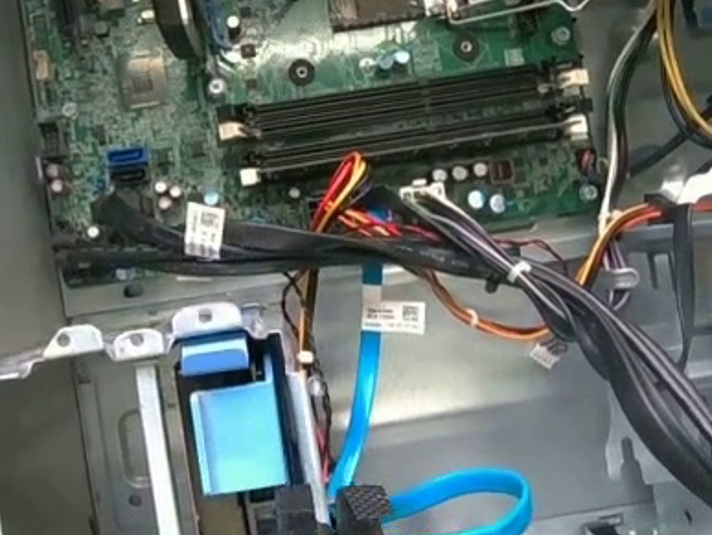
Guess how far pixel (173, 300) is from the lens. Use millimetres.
328 millimetres
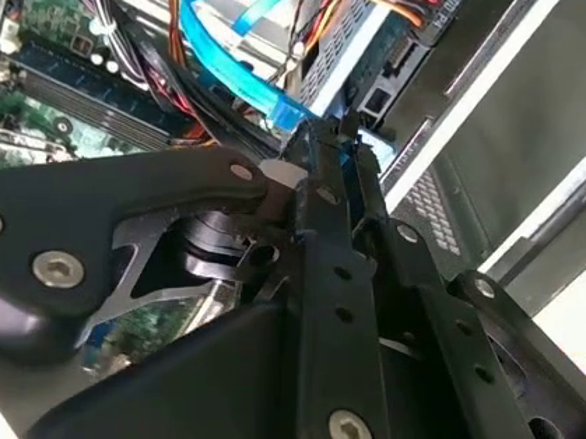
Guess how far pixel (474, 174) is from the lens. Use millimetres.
274 millimetres
